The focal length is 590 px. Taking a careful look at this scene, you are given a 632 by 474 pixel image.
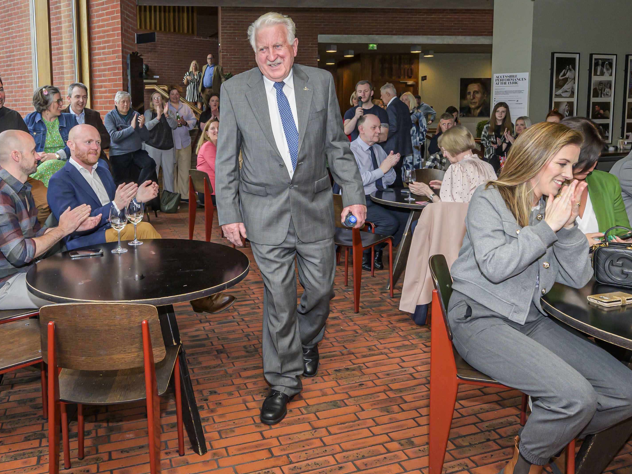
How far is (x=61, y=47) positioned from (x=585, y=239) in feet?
27.4

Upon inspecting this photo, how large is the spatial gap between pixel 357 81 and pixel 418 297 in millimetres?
14604

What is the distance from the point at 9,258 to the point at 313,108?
1624 millimetres

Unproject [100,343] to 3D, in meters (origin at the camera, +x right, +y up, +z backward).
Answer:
(-0.73, -0.36, -1.94)

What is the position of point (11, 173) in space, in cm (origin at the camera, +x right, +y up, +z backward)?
(-154, 32, -284)

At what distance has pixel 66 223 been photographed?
2.77 metres

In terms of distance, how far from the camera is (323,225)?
294 cm

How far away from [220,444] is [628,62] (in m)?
11.5

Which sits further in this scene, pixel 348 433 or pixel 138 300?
pixel 348 433

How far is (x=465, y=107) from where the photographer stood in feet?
63.6

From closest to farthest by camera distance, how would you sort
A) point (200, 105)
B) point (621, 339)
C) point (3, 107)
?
1. point (621, 339)
2. point (3, 107)
3. point (200, 105)

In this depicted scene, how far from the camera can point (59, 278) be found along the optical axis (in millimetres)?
2412

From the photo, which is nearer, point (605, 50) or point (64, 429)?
point (64, 429)

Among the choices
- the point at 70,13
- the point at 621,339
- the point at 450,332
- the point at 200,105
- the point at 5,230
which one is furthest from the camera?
the point at 200,105

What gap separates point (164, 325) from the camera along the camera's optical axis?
9.15ft

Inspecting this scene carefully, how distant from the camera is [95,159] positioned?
3390 millimetres

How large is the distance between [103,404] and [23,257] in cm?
102

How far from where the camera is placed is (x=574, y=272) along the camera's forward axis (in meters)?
2.42

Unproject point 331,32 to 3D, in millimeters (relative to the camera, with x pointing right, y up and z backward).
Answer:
(340, 5055, -14413)

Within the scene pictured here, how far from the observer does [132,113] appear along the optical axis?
7.39m

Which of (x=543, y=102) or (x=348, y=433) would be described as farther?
(x=543, y=102)

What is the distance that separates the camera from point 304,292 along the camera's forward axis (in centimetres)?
322

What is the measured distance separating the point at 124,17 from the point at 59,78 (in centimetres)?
138
